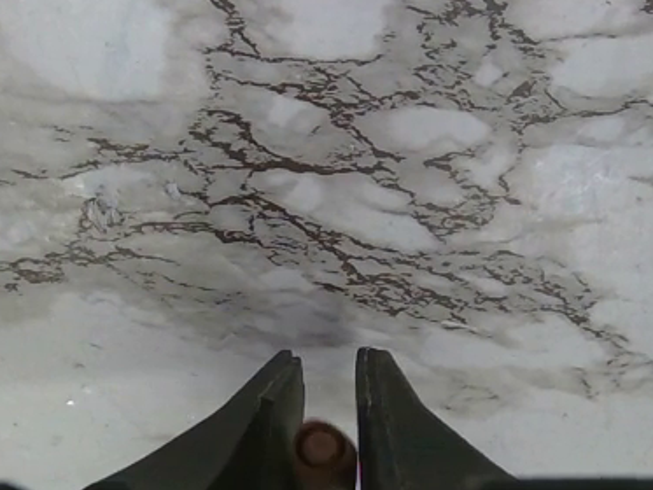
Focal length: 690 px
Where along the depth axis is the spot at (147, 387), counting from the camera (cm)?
approx. 16.0 cm
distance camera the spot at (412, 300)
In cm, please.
approx. 15.6 cm
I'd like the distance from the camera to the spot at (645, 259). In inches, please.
approx. 6.2 in
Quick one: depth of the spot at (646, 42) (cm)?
approx. 13.6 cm
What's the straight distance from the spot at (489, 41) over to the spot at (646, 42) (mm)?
approx. 33 mm
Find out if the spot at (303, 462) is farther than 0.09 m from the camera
yes
